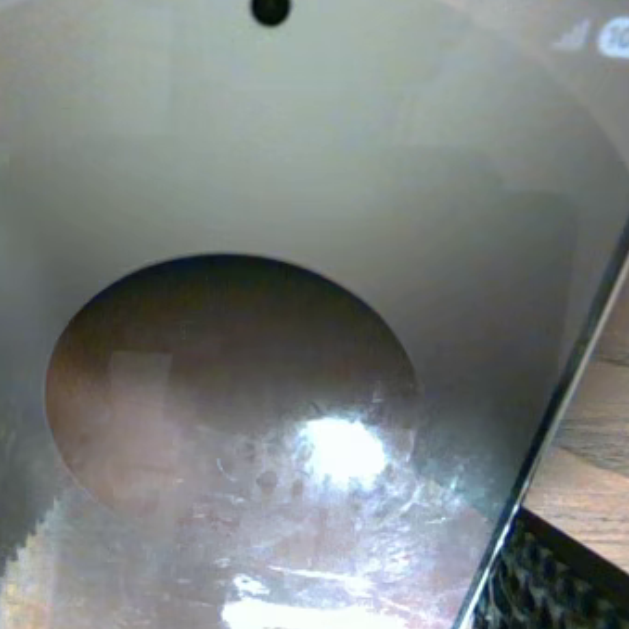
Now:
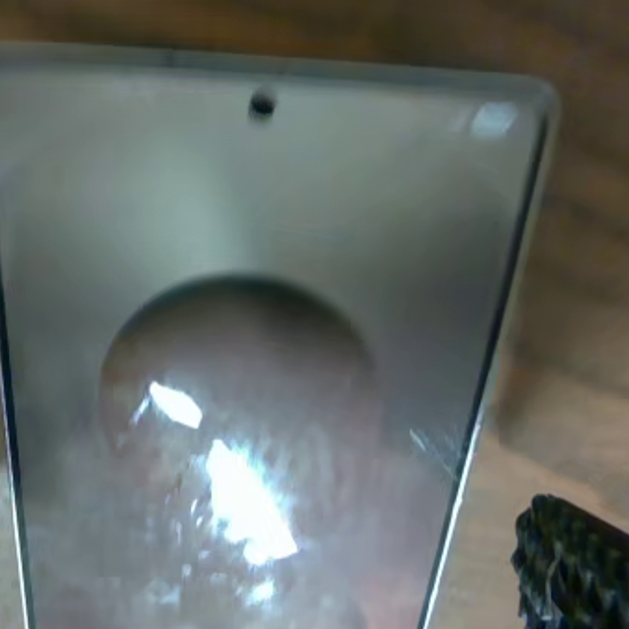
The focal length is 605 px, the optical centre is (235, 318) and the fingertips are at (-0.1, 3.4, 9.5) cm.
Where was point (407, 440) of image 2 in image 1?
[448, 467]
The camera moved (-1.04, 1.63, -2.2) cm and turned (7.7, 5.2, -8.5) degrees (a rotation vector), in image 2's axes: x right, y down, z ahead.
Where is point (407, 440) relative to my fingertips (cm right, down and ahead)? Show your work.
In image 1: (448, 467)
Lens distortion: small
Corrected for the turn = (448, 467) rotated by (-7.7, -5.2, 8.5) degrees = (366, 578)
Disparity in y = 578 - 440 = 138 px
Pixels from centre = 578 - 318 = 260 px
Depth = (focal length * move down - pixels from centre * move ahead) / disparity = (605 * 1.63 - 260 * (-2.2)) / 138 = (986.15 - (-572)) / 138 = 1558.15 / 138 = 11.3 cm
Right of the camera = (x - centre x) * depth / focal length = (407 - 235) * 11.3 / 605 = 3.2 cm
Down from the camera = (y - centre y) * depth / focal length = (440 - 318) * 11.3 / 605 = 2.3 cm
Offset = (right, down, depth) - fingertips = (3.2, 2.3, 11.3) - (-0.1, 3.4, 9.5) = (3.3, -1.1, 1.8) cm
Between the fingers? no
